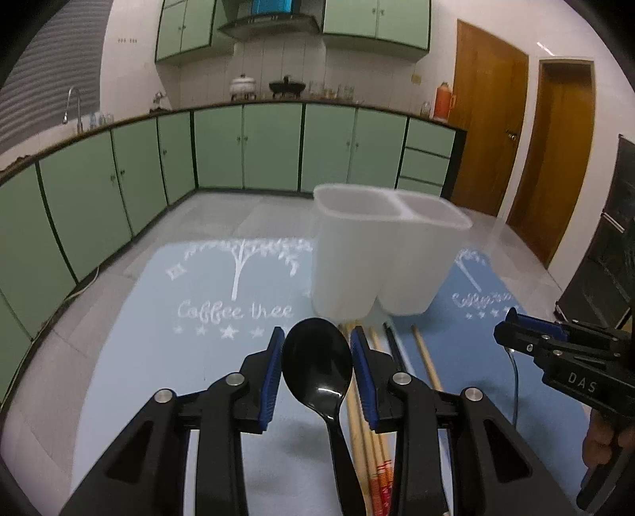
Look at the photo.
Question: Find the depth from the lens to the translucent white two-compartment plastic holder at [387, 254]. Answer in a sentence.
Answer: The translucent white two-compartment plastic holder at [387, 254] has a depth from the camera of 20.4 centimetres.

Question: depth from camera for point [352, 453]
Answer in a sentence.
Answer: The depth of point [352, 453] is 14.4 centimetres.

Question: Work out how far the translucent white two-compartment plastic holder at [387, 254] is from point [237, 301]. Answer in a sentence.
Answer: In the real scene, the translucent white two-compartment plastic holder at [387, 254] and point [237, 301] are separated by 16.7 centimetres, point to point.

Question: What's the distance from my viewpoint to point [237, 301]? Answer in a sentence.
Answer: Point [237, 301] sits 26.0 centimetres from the camera.

